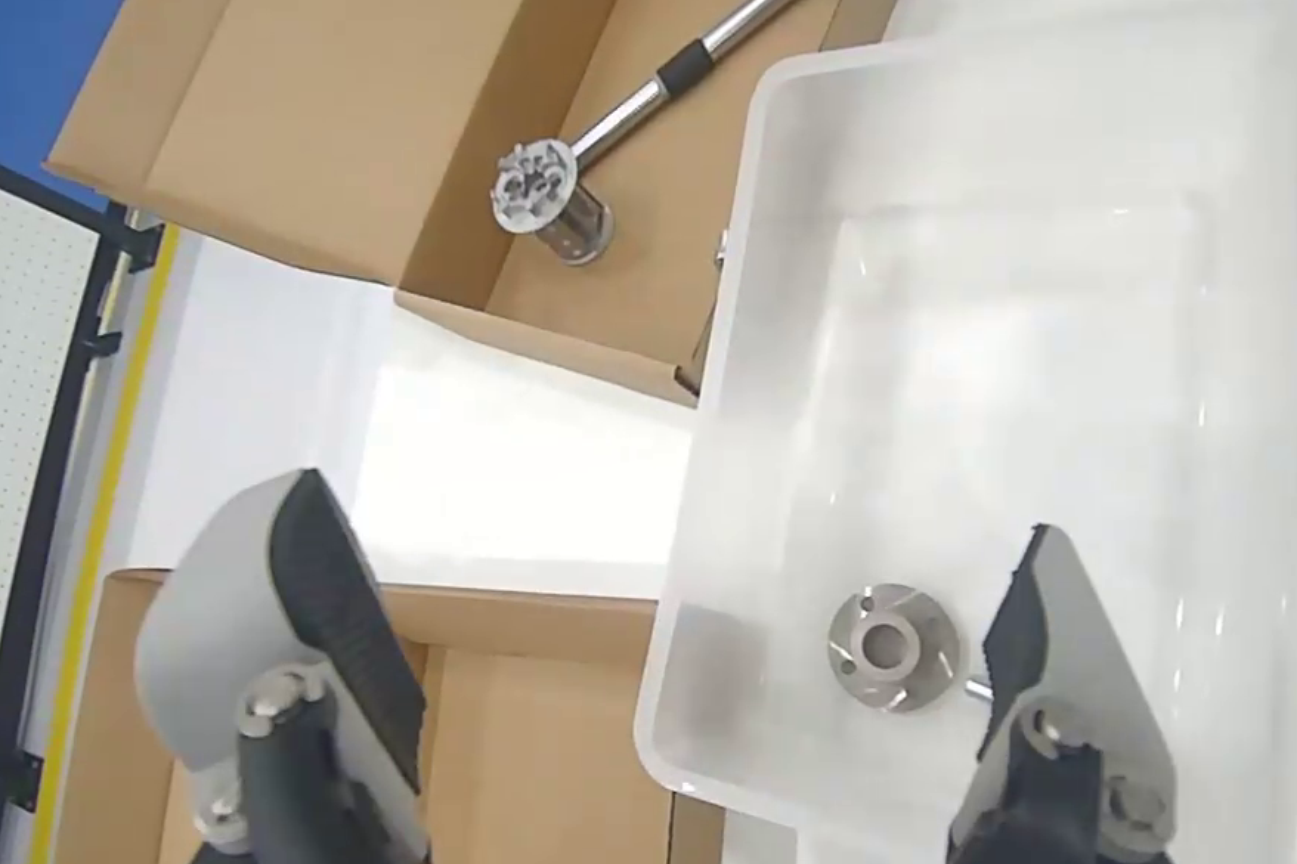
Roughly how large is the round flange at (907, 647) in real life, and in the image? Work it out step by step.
Real size ≈ 5.5 cm
Endpoints: (827, 647), (959, 647)
Size in the image = 959 - 827 = 132 px
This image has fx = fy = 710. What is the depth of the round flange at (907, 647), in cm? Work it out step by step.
Distance from the camera = focal length × real size / size in the image = 710 × 5.5 / 132 = 29.6 cm
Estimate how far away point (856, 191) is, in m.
0.366
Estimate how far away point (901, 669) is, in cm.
29.8
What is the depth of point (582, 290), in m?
0.433
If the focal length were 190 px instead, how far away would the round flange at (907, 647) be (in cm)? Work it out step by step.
Distance from the camera = focal length × real size / size in the image = 190 × 5.5 / 132 = 7.9 cm
